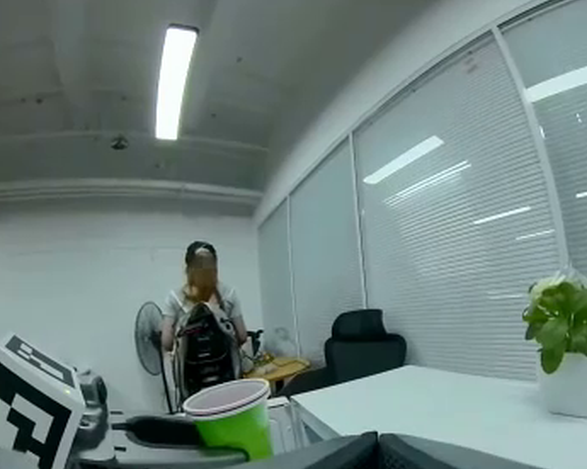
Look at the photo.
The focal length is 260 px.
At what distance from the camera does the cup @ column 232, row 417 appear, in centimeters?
16.2 cm
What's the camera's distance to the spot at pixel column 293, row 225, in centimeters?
266.4 cm
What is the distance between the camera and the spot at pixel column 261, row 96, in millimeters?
3162 mm
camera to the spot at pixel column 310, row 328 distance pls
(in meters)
2.185 m
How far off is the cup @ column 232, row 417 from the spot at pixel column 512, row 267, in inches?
40.9 in
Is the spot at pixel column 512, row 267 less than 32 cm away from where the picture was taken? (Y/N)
N
